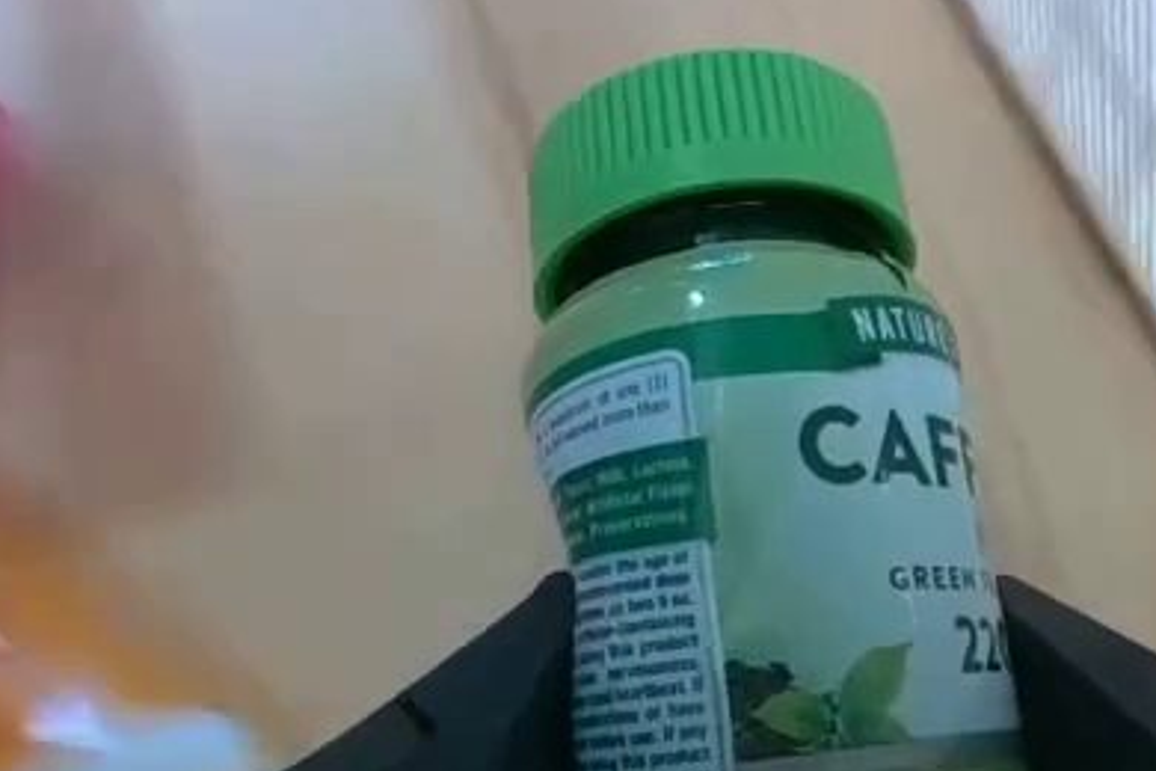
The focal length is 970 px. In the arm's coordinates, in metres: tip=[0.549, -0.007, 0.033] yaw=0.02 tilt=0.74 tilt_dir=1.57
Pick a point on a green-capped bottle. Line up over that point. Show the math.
Green-capped bottle: at (766, 558)
Where the gripper would land: (811, 635)
Gap right in the image ≈ -0.007 m
Gap up in the image ≈ -0.001 m
Image right, in the arm's axes = (cos(yaw), sin(yaw)) = (cos(0.02), sin(0.02)) = (1.000, 0.020)
Image up, in the arm's axes = (-sin(yaw), cos(yaw)) = (-0.020, 1.000)
Move = gap right × image right + gap up × image up = -0.007 × (1.000, 0.020) + (-0.001) × (-0.020, 1.000) = (-0.007, -0.001) m
New position = tip + move = (0.549, -0.007) + (-0.007, -0.001) = (0.542, -0.008) m
Length of the move = √((-0.007)² + (-0.001)²) = 0.007 m
Lined up to begin with (within 0.02 m)? 0.007 < 0.02, so yes
